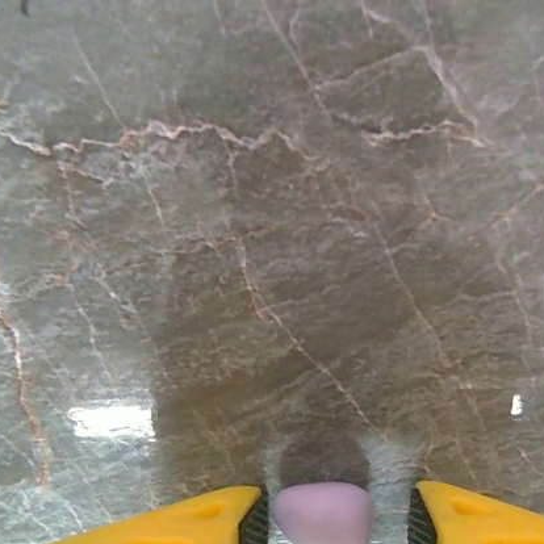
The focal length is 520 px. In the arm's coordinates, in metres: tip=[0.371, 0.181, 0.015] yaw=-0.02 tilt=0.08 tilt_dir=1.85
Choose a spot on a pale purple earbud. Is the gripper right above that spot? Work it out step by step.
Pale purple earbud: at (325, 518)
Going straight down, the gripper lands at: (337, 504)
Gap right in the picture ≈ -0.002 m
Gap up in the picture ≈ 0.004 m
Picture right, in the arm's axes = (cos(yaw), sin(yaw)) = (cos(-0.02), sin(-0.02)) = (1.000, -0.020)
Picture up, in the arm's axes = (-sin(yaw), cos(yaw)) = (0.020, 1.000)
Move = gap right · picture right + gap up · picture up = -0.002 · (1.000, -0.020) + 0.004 · (0.020, 1.000) = (-0.002, 0.004) m
Goal = tip + move = (0.371, 0.181) + (-0.002, 0.004) = (0.369, 0.185) m
Length of the move = √((-0.002)² + 0.004²) = 0.004 m
Lined up (within 0.02 m)? 0.004 < 0.02, so yes
